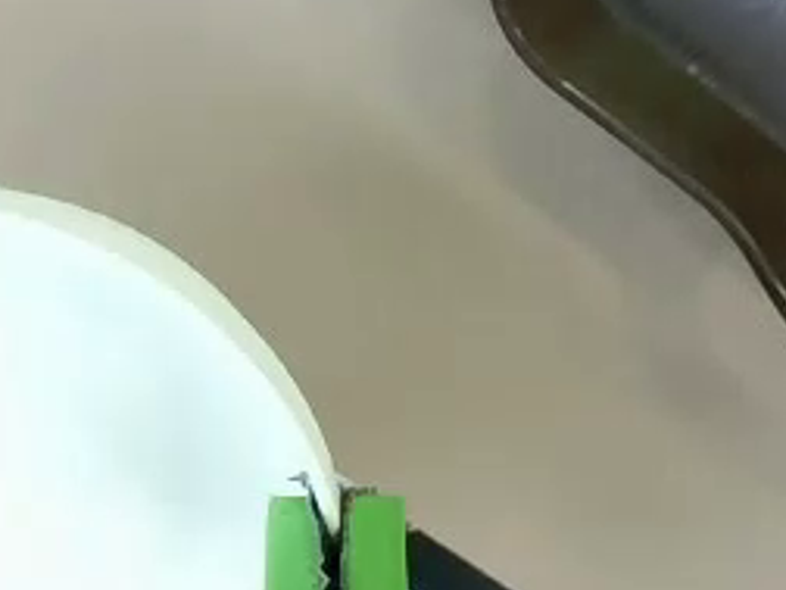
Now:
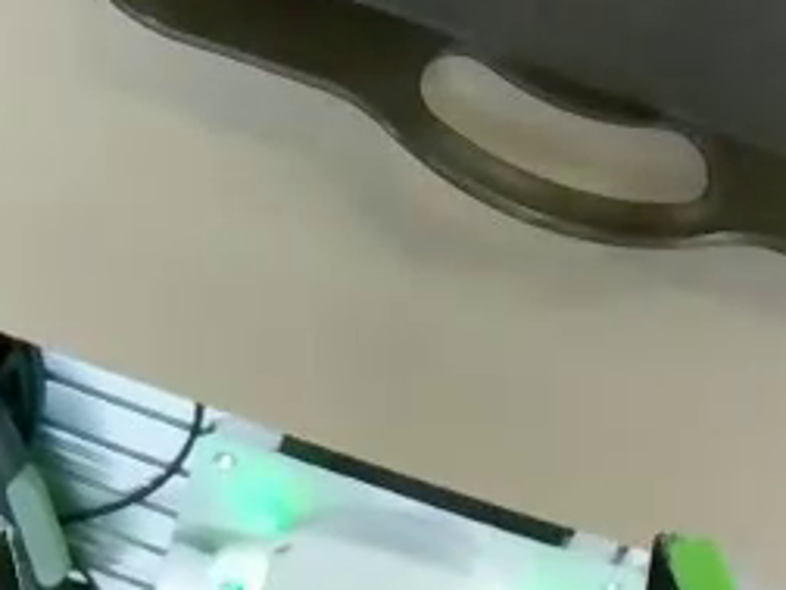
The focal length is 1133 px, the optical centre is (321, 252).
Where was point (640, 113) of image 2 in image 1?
out of view
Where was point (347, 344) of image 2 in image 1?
[563, 473]
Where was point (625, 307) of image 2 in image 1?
out of view
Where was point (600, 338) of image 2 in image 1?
out of view
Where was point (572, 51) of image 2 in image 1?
out of view
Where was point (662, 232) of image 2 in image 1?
out of view
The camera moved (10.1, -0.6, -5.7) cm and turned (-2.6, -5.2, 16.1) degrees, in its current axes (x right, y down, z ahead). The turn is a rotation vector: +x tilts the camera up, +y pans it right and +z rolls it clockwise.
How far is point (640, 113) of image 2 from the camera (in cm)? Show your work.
Match in image 1: out of view, so can't triangulate
Depth ≈ 30.9 cm
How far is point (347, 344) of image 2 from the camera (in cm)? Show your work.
Match in image 1: (563, 473)
Lens distortion: small
With the camera's turn undone = (563, 473) rotated by (2.6, 5.2, -16.1) degrees = (716, 334)
Parallax in x = 716 - 347 = 369 px
Pixels from centre = 716 - 321 = 395 px
Depth = (focal length × move right - pixels from centre × move ahead) / parallax = (1133 × 10.1 - 395 × (-5.7)) / 369 = (11443.3 - (-2251.5)) / 369 = 13694.8 / 369 = 37.1 cm
